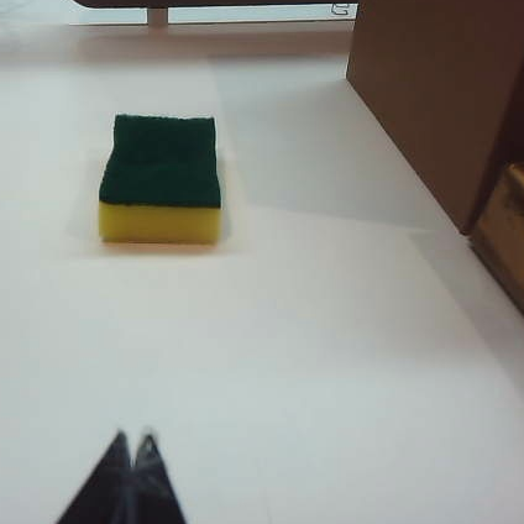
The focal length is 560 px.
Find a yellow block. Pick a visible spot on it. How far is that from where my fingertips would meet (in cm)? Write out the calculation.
Where the fingertips would meet: at (133, 456), depth ≈ 9.5 cm
Yellow block: at (121, 223), depth ≈ 32.2 cm
Ahead = object depth − fingertip depth = 32.2 − 9.5 = 22.7 cm
Right of the fingertips ≈ -2.9 cm
Down from the fingertips ≈ -4.3 cm
Distance = √(ahead² + right² + down²) = √(22.7² + (-2.9)² + (-4.3)²) = 23.3 cm
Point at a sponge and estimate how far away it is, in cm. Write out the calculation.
Location: (160, 195)
Opposite edges: (103, 178), (218, 180)
Size in the image = √((218 − 103)² + (180 − 178)²) = 115 px
True size ≈ 6.8 cm
Depth = focal length × true size / size in the image = 560 × 6.8 / 115 = 33.1 cm
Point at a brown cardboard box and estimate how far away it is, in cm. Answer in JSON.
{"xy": [462, 62], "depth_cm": 32.7}
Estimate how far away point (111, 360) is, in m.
0.261
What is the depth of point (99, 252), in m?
0.322
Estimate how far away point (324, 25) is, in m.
0.640
